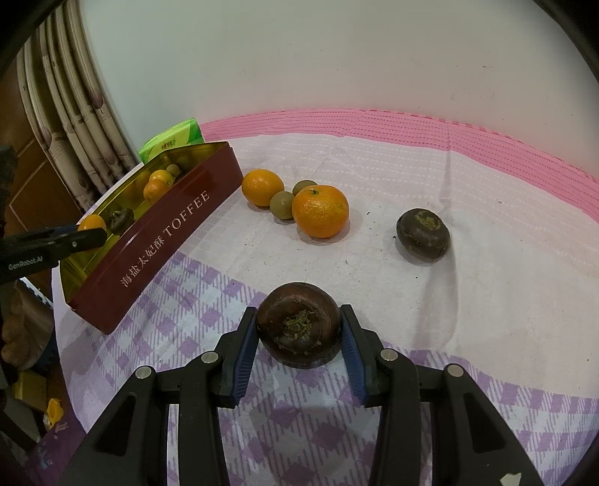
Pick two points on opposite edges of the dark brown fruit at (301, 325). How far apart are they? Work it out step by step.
Actual size ≈ 3.9 cm
Opposite edges: (256, 325), (340, 325)
Apparent size = 340 − 256 = 84 px
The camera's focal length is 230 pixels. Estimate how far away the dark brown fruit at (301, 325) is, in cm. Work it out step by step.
Distance = focal length × actual size ÷ apparent size = 230 × 3.9 ÷ 84 = 10.7 cm
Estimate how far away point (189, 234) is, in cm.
20.7
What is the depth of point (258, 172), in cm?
20.0
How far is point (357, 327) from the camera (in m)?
0.092
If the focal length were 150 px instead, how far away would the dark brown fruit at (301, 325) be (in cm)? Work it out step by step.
Distance = focal length × actual size ÷ apparent size = 150 × 3.9 ÷ 84 = 7.0 cm
